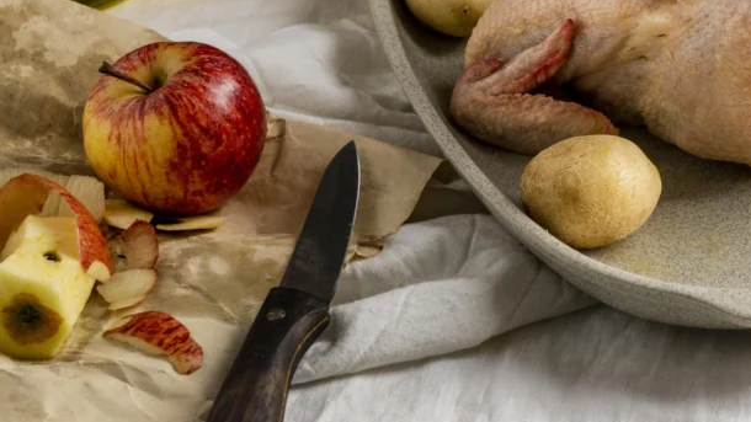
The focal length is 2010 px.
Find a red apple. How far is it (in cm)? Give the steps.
Location: (174, 127)
Opposite edges: (84, 124), (266, 129)
Size in the image = √((266 − 84)² + (129 − 124)²) = 182 px
Real size ≈ 7.3 cm
Depth = focal length × real size ÷ size in the image = 2010 × 7.3 ÷ 182 = 80.6 cm
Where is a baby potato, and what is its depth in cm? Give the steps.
Location: (590, 190)
Opposite edges: (521, 193), (660, 186)
Size in the image = √((660 − 521)² + (193 − 186)²) = 139 px
Real size ≈ 5.4 cm
Depth = focal length × real size ÷ size in the image = 2010 × 5.4 ÷ 139 = 78.1 cm
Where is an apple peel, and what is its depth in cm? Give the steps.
Location: (160, 340)
Opposite edges: (112, 327), (203, 357)
Size in the image = √((203 − 112)² + (357 − 327)²) = 96 px
Real size ≈ 3.6 cm
Depth = focal length × real size ÷ size in the image = 2010 × 3.6 ÷ 96 = 75.4 cm
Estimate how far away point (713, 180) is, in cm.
83.3
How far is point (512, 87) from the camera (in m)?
0.835
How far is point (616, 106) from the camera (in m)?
0.851
